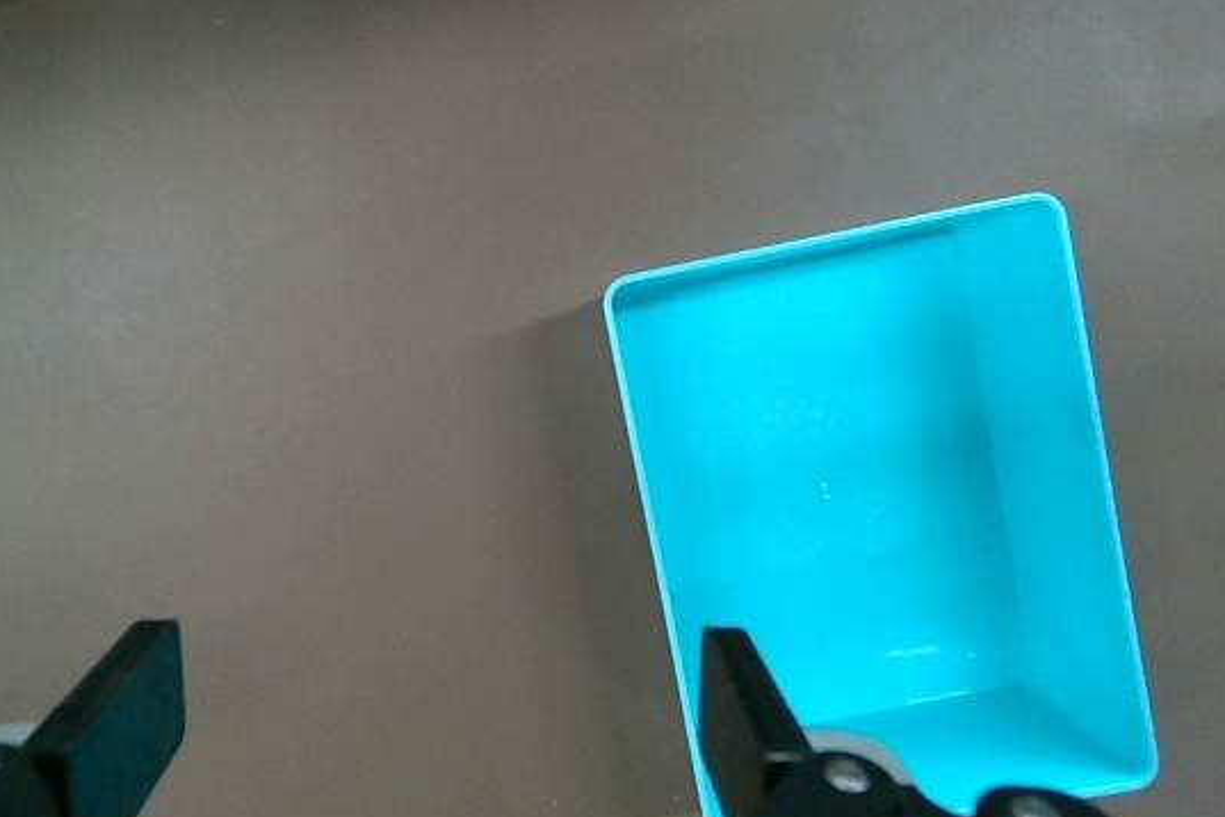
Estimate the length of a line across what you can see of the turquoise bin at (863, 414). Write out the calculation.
Actual span ≈ 25.4 cm
Edges: (655, 564), (1109, 487)
Span in the image = √((1109 − 655)² + (564 − 487)²) = 460 px
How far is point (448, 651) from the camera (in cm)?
57.2
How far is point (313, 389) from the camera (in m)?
0.570
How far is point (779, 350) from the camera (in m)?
0.556
